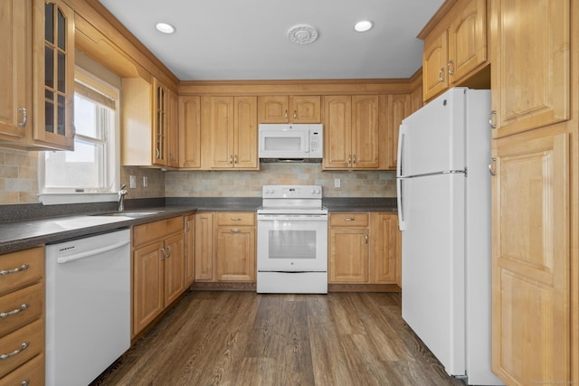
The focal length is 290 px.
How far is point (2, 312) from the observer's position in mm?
1082

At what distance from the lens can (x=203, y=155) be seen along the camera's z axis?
11.5ft

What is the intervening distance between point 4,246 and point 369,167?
3.14 meters

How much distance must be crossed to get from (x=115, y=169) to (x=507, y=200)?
3060 mm

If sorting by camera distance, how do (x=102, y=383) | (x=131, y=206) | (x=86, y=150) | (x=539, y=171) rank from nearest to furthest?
(x=539, y=171), (x=102, y=383), (x=86, y=150), (x=131, y=206)

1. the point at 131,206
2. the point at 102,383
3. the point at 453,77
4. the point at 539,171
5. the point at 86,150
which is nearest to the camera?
the point at 539,171

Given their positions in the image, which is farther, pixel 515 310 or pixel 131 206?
pixel 131 206

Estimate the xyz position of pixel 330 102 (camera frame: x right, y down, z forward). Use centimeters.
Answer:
(48, -106, 344)

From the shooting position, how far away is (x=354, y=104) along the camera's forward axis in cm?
343

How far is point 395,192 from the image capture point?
12.1ft

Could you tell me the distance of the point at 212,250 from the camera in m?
3.26

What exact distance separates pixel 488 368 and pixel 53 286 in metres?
2.21

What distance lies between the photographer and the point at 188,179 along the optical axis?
12.4ft

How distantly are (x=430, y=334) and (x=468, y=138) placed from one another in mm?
1234

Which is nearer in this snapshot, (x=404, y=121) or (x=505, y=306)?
(x=505, y=306)

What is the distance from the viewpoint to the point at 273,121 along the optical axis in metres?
3.45

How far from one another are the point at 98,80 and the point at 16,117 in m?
1.26

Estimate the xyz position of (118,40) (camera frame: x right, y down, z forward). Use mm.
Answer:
(-1327, -1190, 2277)

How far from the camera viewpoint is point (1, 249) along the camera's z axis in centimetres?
106

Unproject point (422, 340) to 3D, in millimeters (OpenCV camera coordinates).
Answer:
(905, 1007, 1997)

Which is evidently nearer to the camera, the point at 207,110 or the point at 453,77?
the point at 453,77

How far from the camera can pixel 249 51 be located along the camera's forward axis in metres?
2.72

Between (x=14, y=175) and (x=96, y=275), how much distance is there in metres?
0.88
